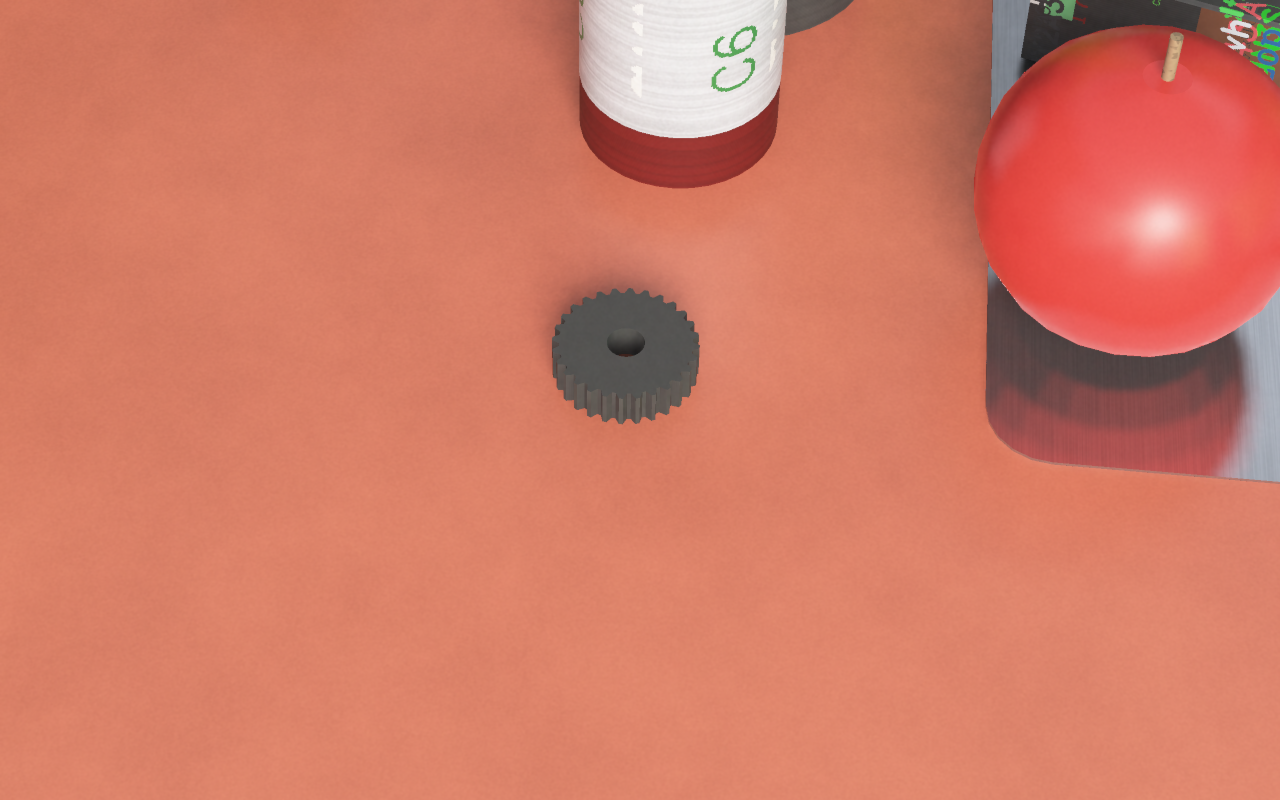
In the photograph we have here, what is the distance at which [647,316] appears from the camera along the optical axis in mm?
529

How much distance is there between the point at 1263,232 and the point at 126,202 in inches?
9.23

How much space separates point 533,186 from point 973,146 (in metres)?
0.10

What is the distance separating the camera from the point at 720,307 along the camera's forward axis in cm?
54.1

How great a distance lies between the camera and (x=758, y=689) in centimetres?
48.0

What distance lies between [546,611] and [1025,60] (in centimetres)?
18.4

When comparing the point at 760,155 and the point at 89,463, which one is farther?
the point at 760,155

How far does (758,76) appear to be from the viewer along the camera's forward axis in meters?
0.55

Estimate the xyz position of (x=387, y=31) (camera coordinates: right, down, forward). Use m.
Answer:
(-0.057, -0.083, 0.594)

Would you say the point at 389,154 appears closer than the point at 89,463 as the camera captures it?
No

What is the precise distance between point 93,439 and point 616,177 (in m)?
0.13

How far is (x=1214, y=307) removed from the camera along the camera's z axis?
500 millimetres

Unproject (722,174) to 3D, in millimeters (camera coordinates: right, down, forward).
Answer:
(18, -48, 563)

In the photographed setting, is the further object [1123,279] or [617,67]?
[617,67]

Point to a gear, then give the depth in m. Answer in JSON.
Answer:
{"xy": [620, 377], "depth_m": 0.518}

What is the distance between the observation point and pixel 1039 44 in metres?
0.58

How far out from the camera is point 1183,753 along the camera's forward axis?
18.62 inches

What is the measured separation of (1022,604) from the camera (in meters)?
0.49
